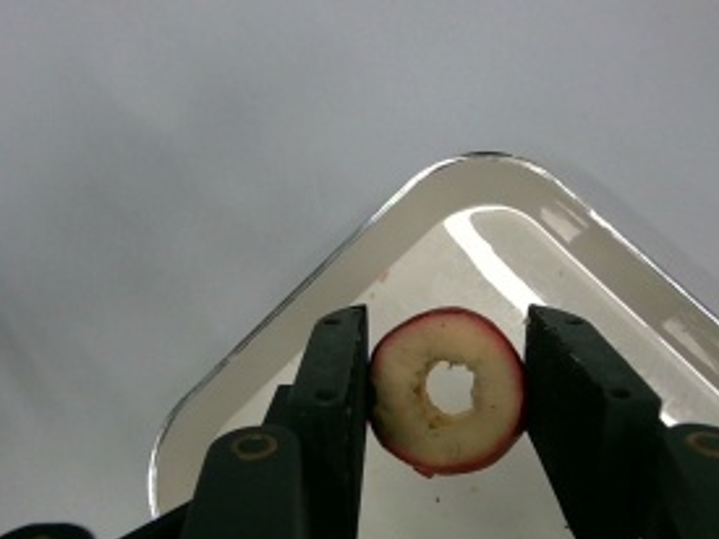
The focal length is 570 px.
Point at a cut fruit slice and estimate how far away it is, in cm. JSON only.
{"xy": [443, 440], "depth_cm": 8.2}
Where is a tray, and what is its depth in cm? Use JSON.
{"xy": [487, 242], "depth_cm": 17.2}
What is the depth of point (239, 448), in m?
0.07
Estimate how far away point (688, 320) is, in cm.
14.3
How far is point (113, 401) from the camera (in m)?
0.20
